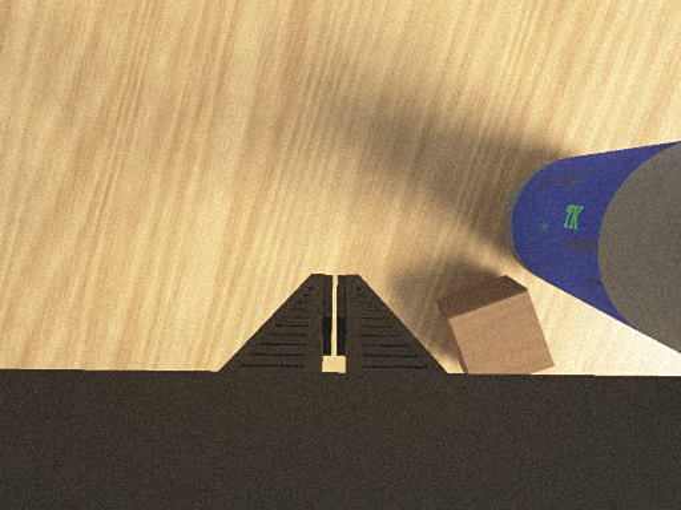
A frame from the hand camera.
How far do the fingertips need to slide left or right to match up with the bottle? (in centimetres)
right by 7
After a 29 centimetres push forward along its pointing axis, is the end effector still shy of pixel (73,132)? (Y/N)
N
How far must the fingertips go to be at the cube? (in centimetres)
11
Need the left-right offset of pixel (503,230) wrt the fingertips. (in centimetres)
right by 8
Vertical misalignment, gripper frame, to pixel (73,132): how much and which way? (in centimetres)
up by 2
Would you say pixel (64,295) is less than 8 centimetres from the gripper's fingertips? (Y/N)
N
